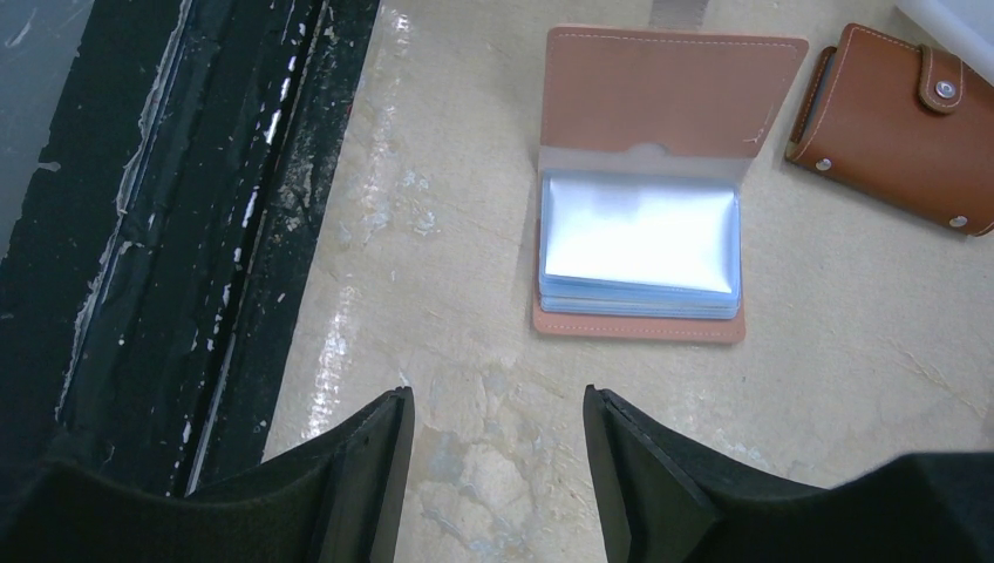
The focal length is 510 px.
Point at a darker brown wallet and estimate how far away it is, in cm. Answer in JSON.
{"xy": [892, 135], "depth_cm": 24.9}
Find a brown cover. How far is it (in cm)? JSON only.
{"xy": [678, 90], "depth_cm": 24.2}
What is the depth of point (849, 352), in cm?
25.4
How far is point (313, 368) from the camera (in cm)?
25.4
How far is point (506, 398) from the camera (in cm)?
25.1
